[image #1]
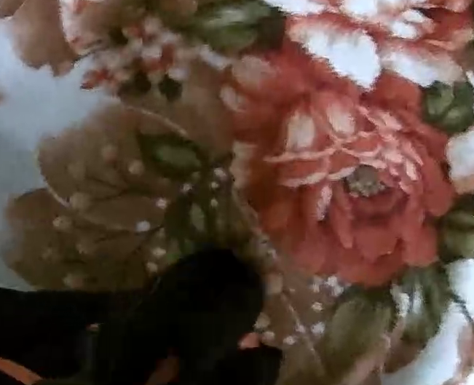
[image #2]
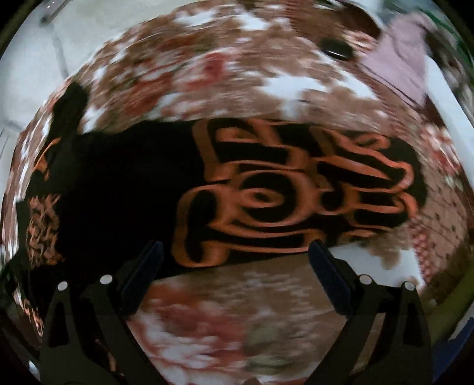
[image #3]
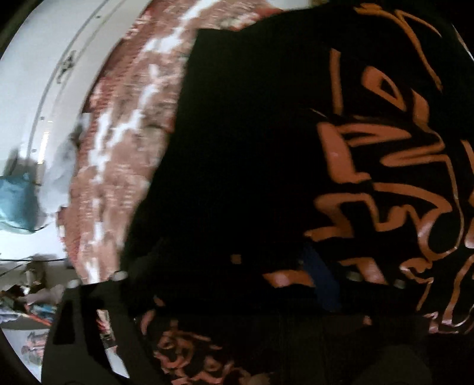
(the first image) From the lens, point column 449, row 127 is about 26 cm away.
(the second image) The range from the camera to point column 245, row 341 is 16 cm.
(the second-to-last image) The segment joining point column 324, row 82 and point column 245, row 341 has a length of 43 cm.
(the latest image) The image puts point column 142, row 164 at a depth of 25 cm.
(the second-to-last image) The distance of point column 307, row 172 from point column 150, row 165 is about 21 cm.
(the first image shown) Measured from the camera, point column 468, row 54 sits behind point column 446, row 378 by 8 cm.
